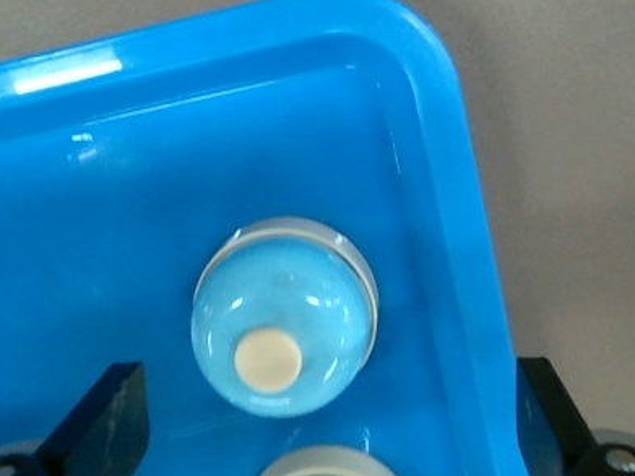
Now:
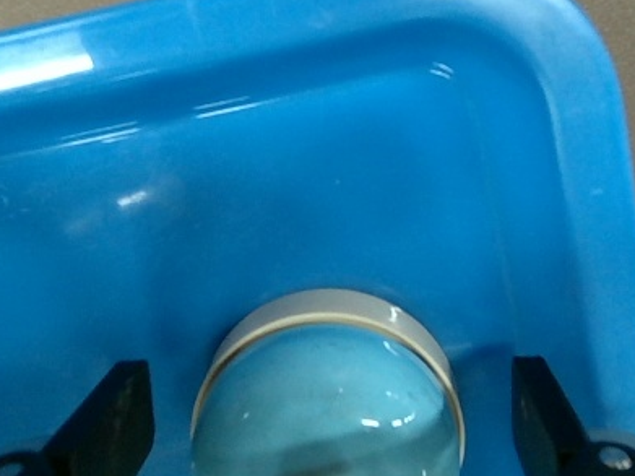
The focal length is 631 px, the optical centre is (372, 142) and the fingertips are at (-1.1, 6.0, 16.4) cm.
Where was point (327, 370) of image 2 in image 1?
[283, 262]
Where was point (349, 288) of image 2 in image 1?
[302, 216]
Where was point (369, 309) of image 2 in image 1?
[315, 228]
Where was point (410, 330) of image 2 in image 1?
[345, 248]
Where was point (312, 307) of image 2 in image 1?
[274, 225]
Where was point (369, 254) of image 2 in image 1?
[316, 195]
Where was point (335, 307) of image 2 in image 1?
[290, 225]
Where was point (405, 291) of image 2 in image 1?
[343, 223]
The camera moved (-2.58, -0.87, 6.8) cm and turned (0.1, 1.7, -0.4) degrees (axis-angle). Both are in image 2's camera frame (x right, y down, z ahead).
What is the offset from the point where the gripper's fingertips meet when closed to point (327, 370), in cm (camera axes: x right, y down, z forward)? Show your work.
Same point in image 1: (283, 262)
Lens distortion: small
Corrected for the turn = (283, 262) rotated by (-0.1, -1.7, 0.4) degrees = (263, 263)
Shift in y = 263 - 370 = -107 px
Pixels from centre = 263 - 142 = 121 px
Depth = (focal length * move down - pixels from centre * move ahead) / shift = (631 * (-0.87) - 121 * 6.8) / (-107) = (-548.97 - 822.8) / (-107) = -1371.77 / (-107) = 12.8 cm
Right of the camera = (x - centre x) * depth / focal length = (327 - 372) * 12.8 / 631 = -0.9 cm
Down from the camera = (y - centre y) * depth / focal length = (370 - 142) * 12.8 / 631 = 4.6 cm
From the fingertips = (right, down, depth) - fingertips = (-0.9, 4.6, 12.8) - (-1.1, 6.0, 16.4) = (0.2, -1.4, -3.6) cm
Would closing now pinch that exact spot? maybe
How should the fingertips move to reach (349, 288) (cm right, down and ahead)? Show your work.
Same point in image 1: (302, 216)
Lens distortion: small
Corrected for the turn = (302, 216) rotated by (-0.1, -1.7, 0.4) degrees = (282, 217)
Shift in y = 217 - 288 = -71 px
Pixels from centre = 217 - 142 = 75 px
Depth = (focal length * move down - pixels from centre * move ahead) / shift = (631 * (-0.87) - 75 * 6.8) / (-71) = (-548.97 - 510) / (-71) = -1058.97 / (-71) = 14.9 cm
Right of the camera = (x - centre x) * depth / focal length = (349 - 372) * 14.9 / 631 = -0.5 cm
Down from the camera = (y - centre y) * depth / focal length = (288 - 142) * 14.9 / 631 = 3.4 cm
From the fingertips = (right, down, depth) - fingertips = (-0.5, 3.4, 14.9) - (-1.1, 6.0, 16.4) = (0.6, -2.6, -1.5) cm
Would closing now pinch that exact spot? no
